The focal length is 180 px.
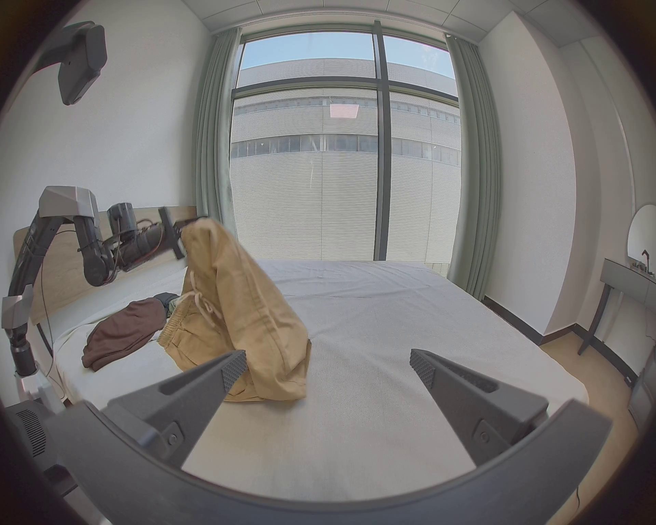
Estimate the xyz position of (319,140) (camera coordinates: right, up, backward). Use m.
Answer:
(-0.080, 1.090, -1.387)

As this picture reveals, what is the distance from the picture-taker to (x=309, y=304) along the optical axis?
2.461 ft

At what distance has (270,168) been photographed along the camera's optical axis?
1.440m

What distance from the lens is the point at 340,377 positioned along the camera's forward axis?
386 millimetres

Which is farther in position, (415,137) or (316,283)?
(415,137)

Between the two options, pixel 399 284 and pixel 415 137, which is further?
pixel 415 137

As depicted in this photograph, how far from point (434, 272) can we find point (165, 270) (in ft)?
6.509

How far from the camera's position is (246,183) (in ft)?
4.783

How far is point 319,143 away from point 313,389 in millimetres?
1705

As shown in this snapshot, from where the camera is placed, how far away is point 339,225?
5.153ft

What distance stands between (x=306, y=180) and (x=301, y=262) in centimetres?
72.7

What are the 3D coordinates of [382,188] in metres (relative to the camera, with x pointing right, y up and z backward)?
(0.441, 0.614, -1.361)

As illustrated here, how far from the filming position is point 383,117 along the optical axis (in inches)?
46.91

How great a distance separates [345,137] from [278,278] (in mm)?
1334

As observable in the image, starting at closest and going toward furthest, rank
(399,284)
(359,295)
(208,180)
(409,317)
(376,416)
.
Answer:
(376,416)
(409,317)
(359,295)
(399,284)
(208,180)

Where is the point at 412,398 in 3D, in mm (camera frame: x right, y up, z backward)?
(188, -301, -312)

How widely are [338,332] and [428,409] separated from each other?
0.352 metres

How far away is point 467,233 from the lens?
1291mm

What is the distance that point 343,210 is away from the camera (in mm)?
1540

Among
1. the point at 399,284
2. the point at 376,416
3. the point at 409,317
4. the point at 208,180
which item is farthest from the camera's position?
the point at 208,180

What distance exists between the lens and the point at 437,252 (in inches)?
57.66

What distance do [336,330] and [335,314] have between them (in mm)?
97
